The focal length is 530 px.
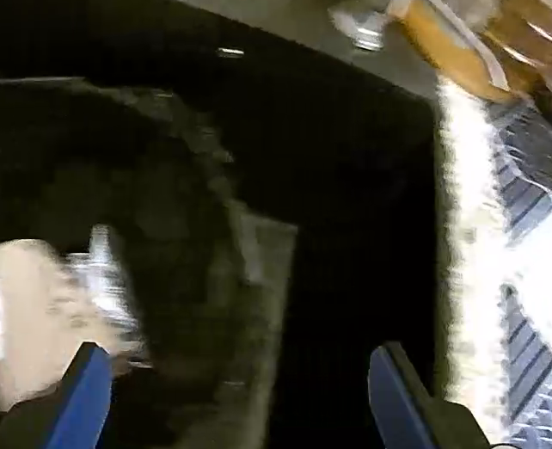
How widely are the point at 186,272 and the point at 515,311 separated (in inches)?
7.36

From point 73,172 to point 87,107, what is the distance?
4.0 centimetres

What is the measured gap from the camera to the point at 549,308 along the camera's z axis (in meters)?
0.289

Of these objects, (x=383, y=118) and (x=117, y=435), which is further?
(x=383, y=118)

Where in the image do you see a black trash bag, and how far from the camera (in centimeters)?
[35, 163], 30.0 centimeters

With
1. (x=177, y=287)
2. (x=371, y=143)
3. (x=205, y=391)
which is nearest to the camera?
(x=205, y=391)

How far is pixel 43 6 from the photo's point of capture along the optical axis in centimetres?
27.2

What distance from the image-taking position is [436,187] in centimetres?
29.0

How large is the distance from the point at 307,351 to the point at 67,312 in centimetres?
13.6

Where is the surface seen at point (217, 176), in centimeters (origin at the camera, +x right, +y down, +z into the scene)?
(-3.3, -2.7, 30.0)

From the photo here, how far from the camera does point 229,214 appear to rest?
29.5cm

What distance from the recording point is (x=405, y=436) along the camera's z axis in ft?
0.302

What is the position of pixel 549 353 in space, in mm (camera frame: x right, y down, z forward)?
(161, 75, 275)

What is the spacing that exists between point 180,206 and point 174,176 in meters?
0.018

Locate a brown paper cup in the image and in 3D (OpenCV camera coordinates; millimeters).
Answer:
(31, 310), at (-133, 47, 267)

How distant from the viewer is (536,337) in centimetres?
27.5

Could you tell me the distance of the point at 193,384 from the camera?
254 millimetres

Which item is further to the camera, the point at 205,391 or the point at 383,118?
the point at 383,118

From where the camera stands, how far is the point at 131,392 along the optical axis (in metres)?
0.252
